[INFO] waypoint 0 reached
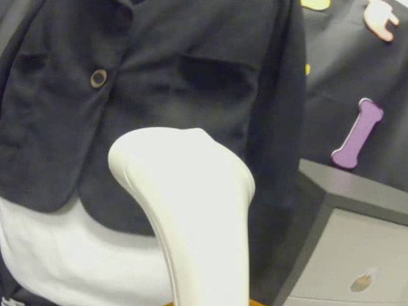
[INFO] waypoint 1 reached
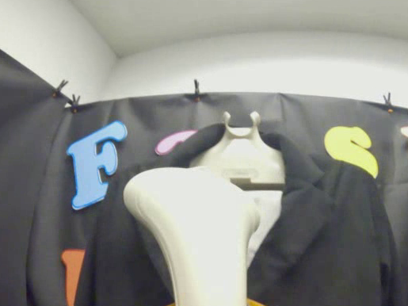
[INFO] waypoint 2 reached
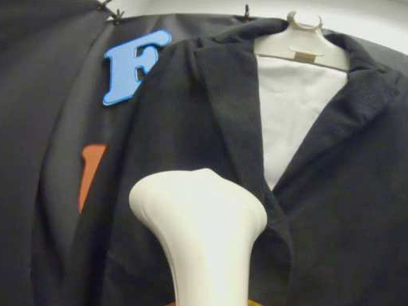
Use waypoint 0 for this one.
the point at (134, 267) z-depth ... 29.1 centimeters.
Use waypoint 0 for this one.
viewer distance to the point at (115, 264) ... 29.0 centimeters.
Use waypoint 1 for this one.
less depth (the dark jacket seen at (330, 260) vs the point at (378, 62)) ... The dark jacket seen at (330, 260).
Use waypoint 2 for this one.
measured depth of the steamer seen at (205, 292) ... 9.9 centimeters.
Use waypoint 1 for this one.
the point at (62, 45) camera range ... 142.6 centimeters.
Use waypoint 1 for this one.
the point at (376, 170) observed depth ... 72.7 centimeters.
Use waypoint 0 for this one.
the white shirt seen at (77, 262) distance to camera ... 28.9 centimeters.
